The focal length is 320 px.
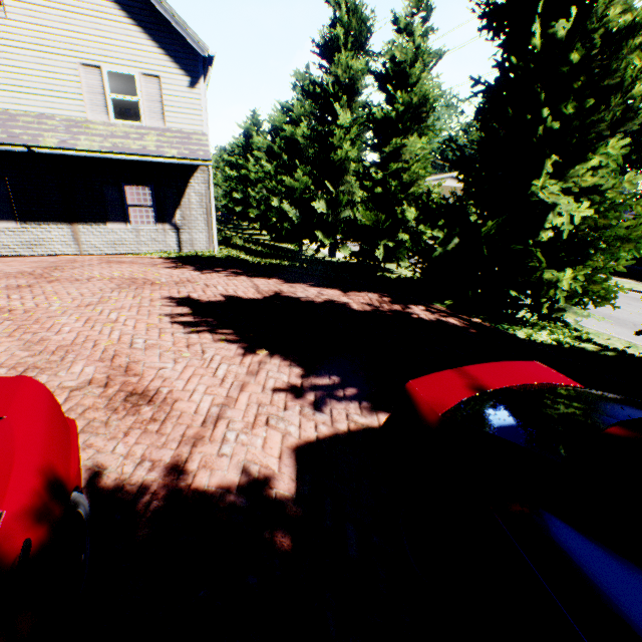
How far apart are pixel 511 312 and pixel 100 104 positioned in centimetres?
1446

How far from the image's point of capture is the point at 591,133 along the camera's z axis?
6789 millimetres

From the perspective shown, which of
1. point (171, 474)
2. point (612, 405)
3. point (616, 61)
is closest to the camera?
point (612, 405)

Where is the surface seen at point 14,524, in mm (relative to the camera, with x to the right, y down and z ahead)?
(-1391, 922, 1457)

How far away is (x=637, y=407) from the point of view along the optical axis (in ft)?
7.00

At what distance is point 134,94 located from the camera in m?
15.8

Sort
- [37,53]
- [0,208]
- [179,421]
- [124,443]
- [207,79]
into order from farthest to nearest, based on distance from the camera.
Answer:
1. [207,79]
2. [0,208]
3. [37,53]
4. [179,421]
5. [124,443]

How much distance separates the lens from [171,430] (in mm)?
3311

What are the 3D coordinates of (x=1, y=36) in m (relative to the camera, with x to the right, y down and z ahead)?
(-9.44, -8.40, 9.48)

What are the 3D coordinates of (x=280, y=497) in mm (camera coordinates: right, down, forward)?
(-360, 1561, 2846)

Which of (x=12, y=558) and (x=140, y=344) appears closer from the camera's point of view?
(x=12, y=558)

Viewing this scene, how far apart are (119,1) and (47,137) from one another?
16.1 feet

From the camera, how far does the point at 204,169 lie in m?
12.6

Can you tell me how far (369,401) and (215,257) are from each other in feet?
31.3

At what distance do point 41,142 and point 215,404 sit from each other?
1139 cm

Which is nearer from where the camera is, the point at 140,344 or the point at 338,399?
the point at 338,399

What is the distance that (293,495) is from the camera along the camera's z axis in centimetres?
287

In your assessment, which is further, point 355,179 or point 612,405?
point 355,179

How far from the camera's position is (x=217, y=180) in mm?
63844

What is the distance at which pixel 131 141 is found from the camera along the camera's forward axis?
10836mm

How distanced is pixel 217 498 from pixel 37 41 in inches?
571

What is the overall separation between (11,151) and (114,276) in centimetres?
526

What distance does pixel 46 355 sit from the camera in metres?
4.31
